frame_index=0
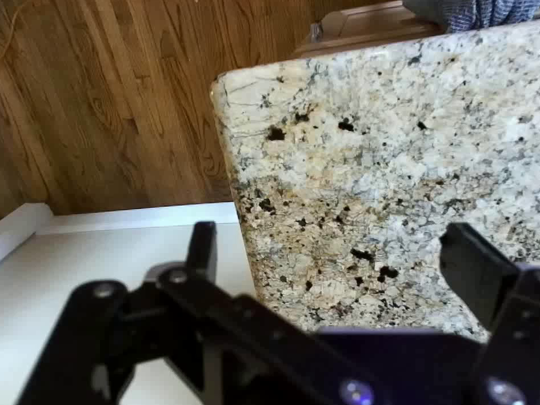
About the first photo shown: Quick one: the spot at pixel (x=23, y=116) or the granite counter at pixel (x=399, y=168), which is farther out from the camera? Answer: the spot at pixel (x=23, y=116)
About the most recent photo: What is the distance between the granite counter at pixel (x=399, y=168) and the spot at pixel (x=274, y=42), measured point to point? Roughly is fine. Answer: around 79 cm
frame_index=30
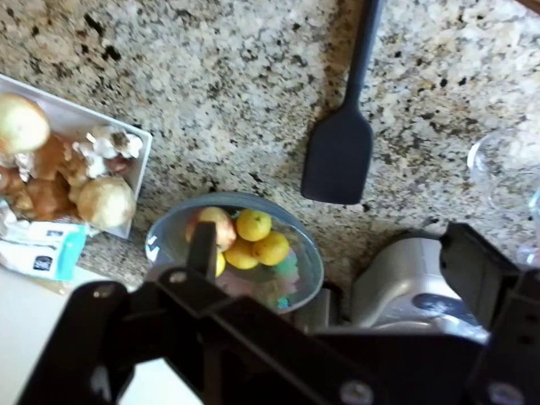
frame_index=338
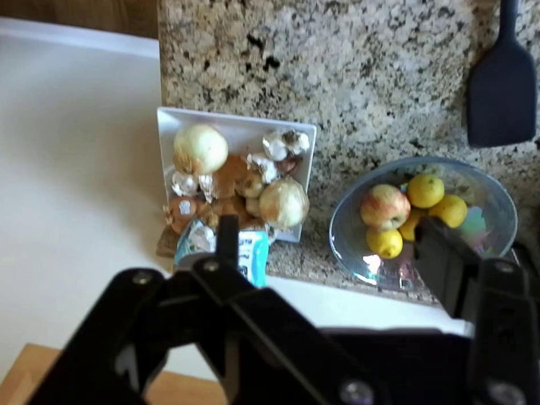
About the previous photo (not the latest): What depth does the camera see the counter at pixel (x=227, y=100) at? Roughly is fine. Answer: around 59 cm
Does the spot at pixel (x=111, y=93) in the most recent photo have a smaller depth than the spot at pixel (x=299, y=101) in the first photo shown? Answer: no
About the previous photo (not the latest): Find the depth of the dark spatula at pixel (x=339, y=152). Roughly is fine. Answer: around 60 cm
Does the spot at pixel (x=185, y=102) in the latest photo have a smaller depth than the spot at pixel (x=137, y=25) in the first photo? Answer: yes
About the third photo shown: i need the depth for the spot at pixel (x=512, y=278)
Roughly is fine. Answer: around 12 cm
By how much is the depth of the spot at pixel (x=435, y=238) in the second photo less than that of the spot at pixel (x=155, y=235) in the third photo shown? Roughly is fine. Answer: 18 cm
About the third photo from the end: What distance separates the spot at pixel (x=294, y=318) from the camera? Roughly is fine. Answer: around 61 cm
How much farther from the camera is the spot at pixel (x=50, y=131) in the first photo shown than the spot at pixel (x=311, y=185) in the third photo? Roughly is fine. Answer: 61 cm
